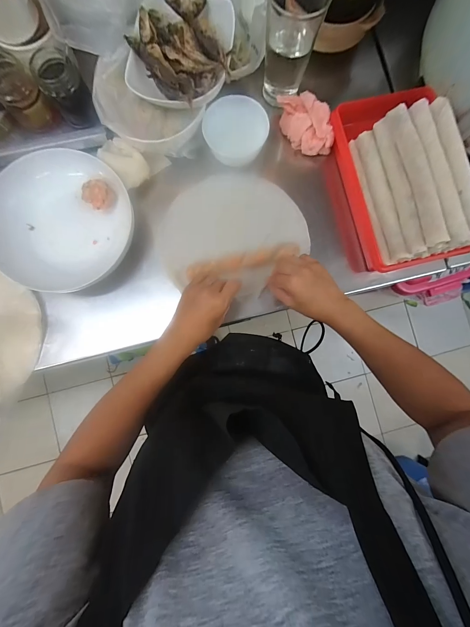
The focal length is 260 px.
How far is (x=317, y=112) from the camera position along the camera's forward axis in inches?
17.22

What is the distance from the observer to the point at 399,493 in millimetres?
195

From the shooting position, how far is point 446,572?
0.153m

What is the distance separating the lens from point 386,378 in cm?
35.6

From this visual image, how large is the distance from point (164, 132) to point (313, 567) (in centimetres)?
52.6

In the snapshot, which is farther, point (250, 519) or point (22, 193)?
point (22, 193)

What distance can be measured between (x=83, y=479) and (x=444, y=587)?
309 mm

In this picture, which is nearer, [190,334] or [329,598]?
[329,598]

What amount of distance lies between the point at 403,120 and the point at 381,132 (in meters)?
0.029

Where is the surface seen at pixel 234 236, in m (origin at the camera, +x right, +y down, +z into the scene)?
(-0.001, -0.138, 0.469)

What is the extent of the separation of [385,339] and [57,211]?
1.787ft

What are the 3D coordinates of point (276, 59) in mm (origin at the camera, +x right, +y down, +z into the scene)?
(65, -393, 405)

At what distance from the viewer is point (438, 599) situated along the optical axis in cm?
14.3

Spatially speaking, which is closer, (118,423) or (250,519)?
(250,519)

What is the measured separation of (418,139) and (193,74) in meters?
0.333

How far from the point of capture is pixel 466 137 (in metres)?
0.419

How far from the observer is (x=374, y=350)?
349mm

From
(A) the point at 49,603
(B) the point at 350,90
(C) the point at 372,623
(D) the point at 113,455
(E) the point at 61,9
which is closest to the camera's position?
(C) the point at 372,623

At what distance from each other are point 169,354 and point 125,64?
0.424 m

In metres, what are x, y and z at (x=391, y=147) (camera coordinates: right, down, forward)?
(0.231, -0.246, 0.387)

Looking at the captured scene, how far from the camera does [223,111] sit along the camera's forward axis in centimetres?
42.3

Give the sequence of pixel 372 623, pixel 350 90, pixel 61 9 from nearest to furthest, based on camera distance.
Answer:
1. pixel 372 623
2. pixel 61 9
3. pixel 350 90

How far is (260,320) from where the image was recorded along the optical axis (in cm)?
124.3
